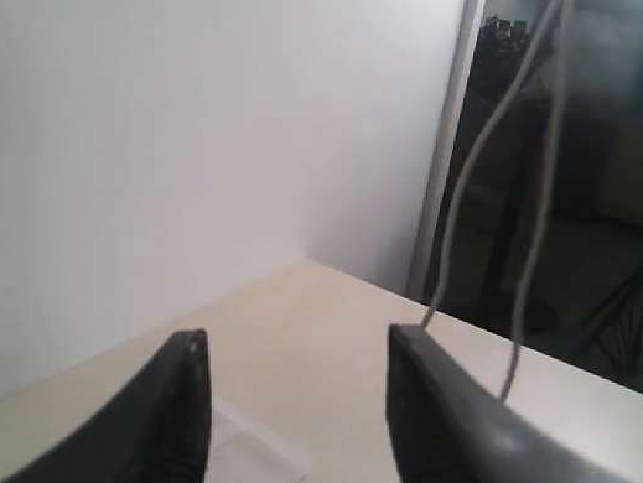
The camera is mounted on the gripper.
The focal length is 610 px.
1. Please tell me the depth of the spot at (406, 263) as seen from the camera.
163.8 cm
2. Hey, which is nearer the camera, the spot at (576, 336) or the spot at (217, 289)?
The spot at (217, 289)
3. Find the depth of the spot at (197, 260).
89.2 cm
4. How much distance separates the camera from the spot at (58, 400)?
70.8 cm
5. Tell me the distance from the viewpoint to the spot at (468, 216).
346.9 cm
